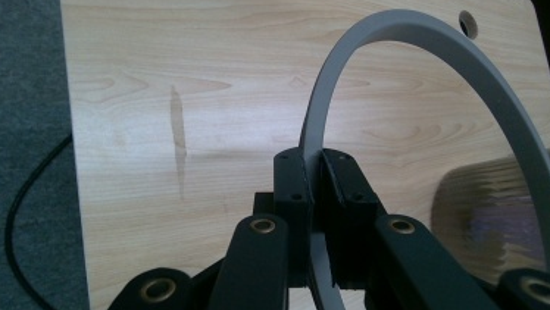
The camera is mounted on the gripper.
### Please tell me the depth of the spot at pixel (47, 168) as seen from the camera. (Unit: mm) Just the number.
776

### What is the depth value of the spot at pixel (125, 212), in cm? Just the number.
24.2

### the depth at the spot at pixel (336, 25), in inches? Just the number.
14.6

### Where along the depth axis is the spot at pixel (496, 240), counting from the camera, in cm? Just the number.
32.5

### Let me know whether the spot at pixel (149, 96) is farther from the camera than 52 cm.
no

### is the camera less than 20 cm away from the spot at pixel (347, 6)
no

